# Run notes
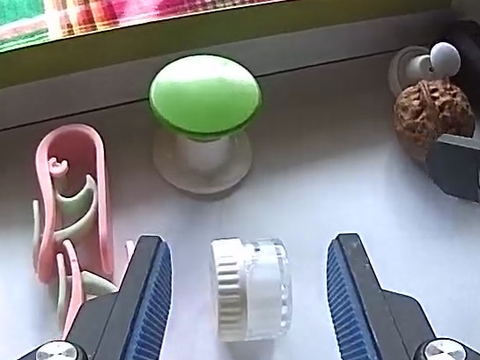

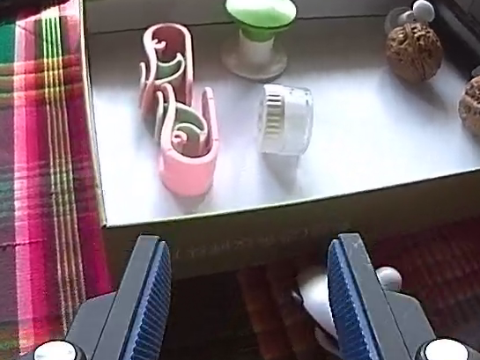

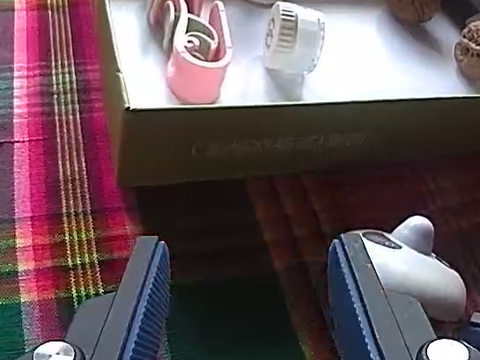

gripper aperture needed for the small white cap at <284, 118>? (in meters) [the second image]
0.021 m.

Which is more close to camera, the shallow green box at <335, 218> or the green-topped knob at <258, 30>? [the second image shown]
The shallow green box.

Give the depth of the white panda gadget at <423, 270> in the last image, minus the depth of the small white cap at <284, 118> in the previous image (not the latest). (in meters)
-0.066 m.

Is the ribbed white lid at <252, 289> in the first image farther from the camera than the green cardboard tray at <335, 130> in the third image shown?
No.

